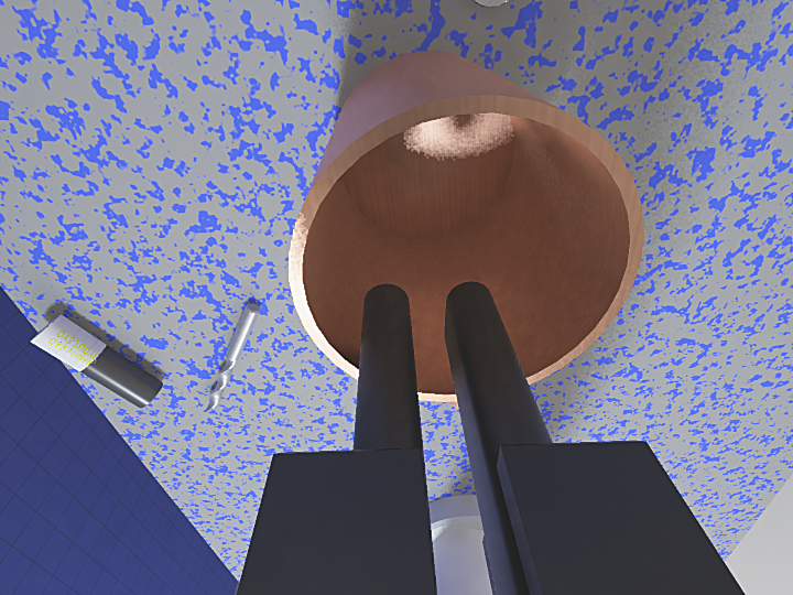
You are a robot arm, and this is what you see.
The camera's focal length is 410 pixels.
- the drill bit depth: 23.0 cm
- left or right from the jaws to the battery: Left
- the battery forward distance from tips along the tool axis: 7.8 cm
